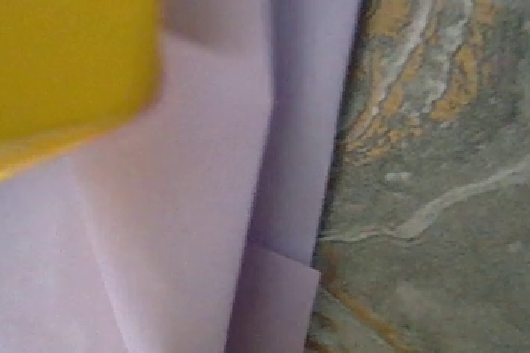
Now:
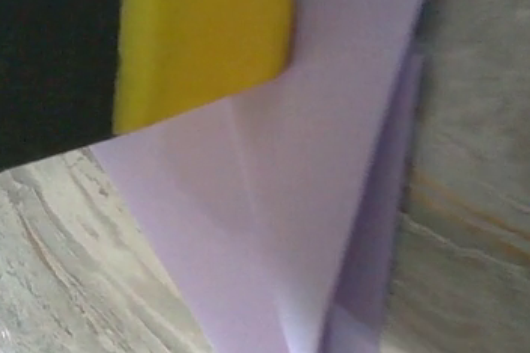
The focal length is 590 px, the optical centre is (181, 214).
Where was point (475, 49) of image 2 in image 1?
[490, 307]
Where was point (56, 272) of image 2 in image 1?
out of view
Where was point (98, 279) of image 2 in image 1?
out of view
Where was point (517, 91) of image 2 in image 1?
out of view
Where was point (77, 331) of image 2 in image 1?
out of view
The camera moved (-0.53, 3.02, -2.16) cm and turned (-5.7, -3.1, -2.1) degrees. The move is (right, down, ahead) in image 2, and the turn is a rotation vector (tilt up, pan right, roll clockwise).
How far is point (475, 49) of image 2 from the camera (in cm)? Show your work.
Match in image 1: (490, 307)
Lens distortion: small
Without the rotation = (490, 307) rotated by (5.7, 3.1, 2.1) degrees = (525, 261)
Parallax in y = 261 − 49 = 212 px
Pixels from centre = 261 − 214 = 47 px
Depth = (focal length × move down − pixels from centre × move ahead) / parallax = (590 × 3.02 − 47 × (-2.16)) / 212 = (1781.8 − (-101.52)) / 212 = 1883.32 / 212 = 8.9 cm
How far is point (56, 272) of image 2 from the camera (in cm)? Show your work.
Match in image 1: out of view, so can't triangulate
Estimated depth ≈ 16.5 cm
